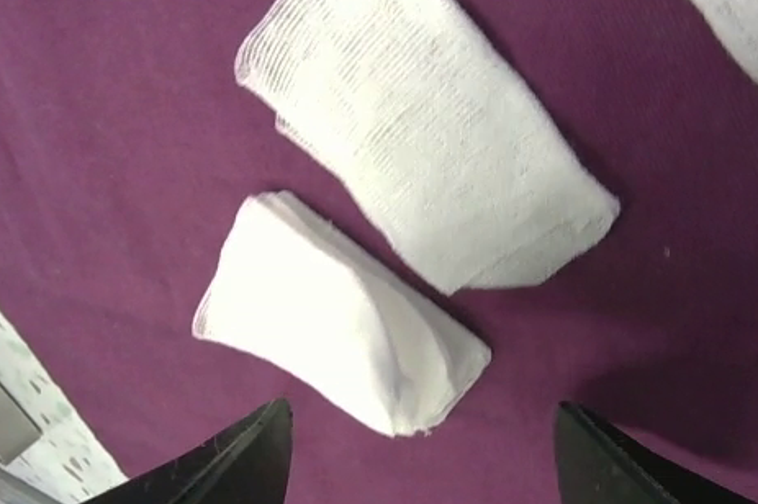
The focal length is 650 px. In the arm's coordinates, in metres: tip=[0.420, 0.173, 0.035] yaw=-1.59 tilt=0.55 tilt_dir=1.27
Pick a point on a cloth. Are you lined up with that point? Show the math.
Cloth: at (379, 76)
Going straight down, the gripper lands at: (446, 384)
Gap right in the image ≈ -0.017 m
Gap up in the image ≈ 0.070 m
Image right, in the arm's axes = (cos(yaw), sin(yaw)) = (cos(-1.59), sin(-1.59)) = (-0.019, -1.000)
Image up, in the arm's axes = (-sin(yaw), cos(yaw)) = (1.000, -0.019)
Move = gap right × image right + gap up × image up = -0.017 × (-0.019, -1.000) + 0.070 × (1.000, -0.019) = (0.070, 0.016) m
New position = tip + move = (0.420, 0.173) + (0.070, 0.016) = (0.490, 0.189) m
Distance to move = √(0.070² + 0.016²) = 0.072 m
Lined up (within 0.02 m)? 0.072 ≥ 0.02, so no
